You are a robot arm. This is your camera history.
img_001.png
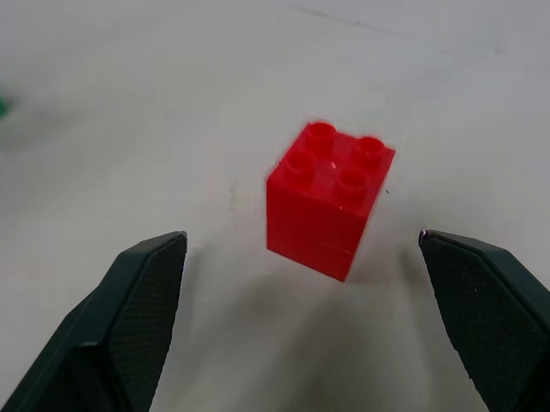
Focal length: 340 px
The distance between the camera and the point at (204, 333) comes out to 10.2 cm.
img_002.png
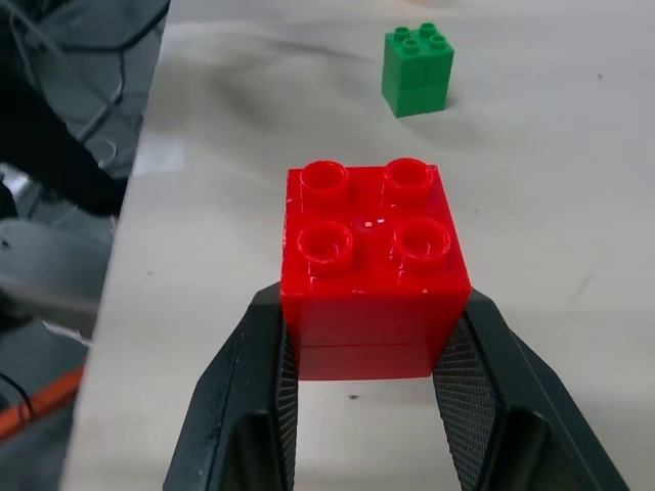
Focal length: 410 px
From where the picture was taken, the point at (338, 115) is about 24.4 cm away.
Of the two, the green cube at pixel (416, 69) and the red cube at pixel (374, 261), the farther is the green cube.
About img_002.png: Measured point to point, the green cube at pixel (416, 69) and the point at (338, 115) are 5.2 cm apart.
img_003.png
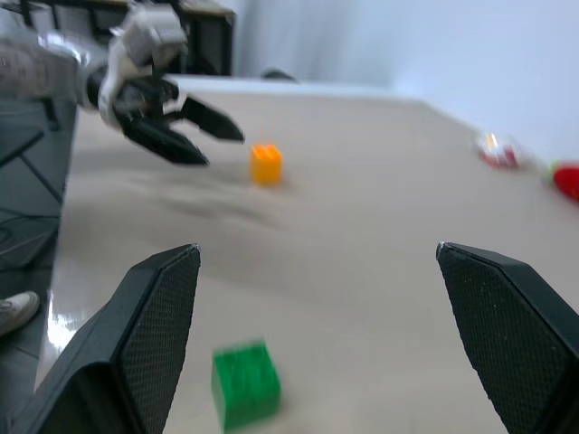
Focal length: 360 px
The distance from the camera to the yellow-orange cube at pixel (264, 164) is 41.1 cm.
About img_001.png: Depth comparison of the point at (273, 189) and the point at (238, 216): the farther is the point at (238, 216).
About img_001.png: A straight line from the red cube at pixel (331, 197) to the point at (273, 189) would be 1.7 cm long.
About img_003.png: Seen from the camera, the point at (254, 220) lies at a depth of 36.6 cm.
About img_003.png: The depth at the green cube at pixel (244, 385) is 18.5 cm.
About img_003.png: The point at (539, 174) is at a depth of 57.8 cm.
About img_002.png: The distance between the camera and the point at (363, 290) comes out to 6.6 cm.
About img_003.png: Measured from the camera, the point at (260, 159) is 40.6 cm away.
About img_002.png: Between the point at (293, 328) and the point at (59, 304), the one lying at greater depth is the point at (59, 304).
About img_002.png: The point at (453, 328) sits 7.5 cm from the camera.
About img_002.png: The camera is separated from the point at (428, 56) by 21.5 cm.
